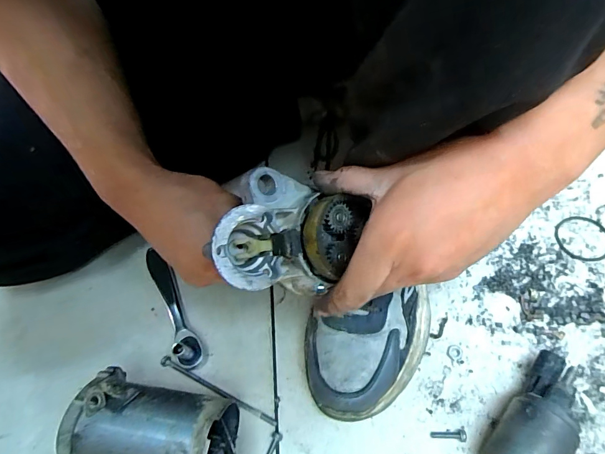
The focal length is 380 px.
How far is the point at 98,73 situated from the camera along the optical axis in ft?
1.011

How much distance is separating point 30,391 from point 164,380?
0.427ft

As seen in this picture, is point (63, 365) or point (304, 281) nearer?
point (304, 281)

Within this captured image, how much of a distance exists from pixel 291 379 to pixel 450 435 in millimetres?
149

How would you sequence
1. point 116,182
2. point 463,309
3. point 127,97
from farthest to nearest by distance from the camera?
point 463,309
point 127,97
point 116,182

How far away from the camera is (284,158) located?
52.2 cm

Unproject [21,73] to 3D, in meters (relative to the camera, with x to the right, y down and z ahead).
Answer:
(-0.196, -0.108, 0.301)

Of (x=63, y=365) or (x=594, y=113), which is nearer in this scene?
(x=594, y=113)

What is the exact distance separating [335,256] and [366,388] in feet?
0.435

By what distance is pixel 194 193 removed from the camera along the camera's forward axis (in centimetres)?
29.6

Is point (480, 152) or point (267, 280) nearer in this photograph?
point (480, 152)

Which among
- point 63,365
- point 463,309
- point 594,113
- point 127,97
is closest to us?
point 594,113

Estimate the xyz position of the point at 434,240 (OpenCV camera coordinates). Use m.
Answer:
(0.069, 0.007, 0.188)

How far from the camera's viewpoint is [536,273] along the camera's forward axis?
1.222 feet

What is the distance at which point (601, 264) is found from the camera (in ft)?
1.196

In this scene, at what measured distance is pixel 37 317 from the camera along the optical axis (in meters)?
0.432

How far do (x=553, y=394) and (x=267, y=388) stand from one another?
9.51 inches

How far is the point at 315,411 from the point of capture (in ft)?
1.104

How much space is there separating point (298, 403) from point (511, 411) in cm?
18.0

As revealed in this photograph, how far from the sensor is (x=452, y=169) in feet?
0.637

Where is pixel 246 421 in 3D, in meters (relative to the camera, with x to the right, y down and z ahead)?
(-0.047, 0.171, 0.335)

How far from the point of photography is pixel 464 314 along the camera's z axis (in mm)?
361

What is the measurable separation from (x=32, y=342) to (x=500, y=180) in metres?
0.458
